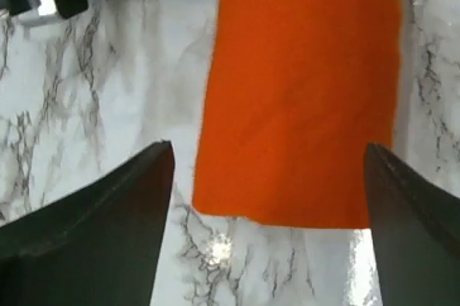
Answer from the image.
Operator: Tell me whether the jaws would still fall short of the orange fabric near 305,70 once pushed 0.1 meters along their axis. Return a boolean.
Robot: False
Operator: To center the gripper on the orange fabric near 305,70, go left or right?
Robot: Right.
